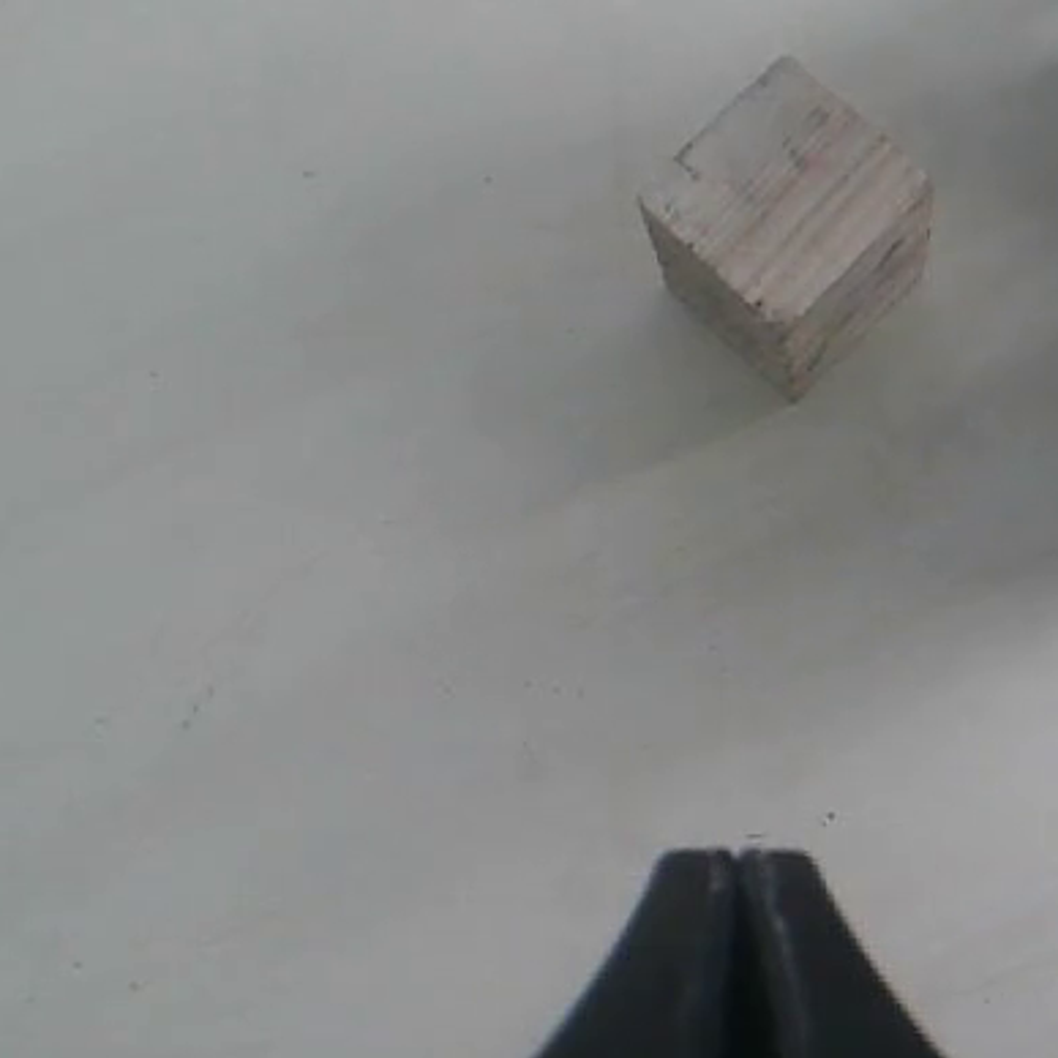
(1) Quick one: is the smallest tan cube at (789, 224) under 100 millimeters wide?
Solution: yes
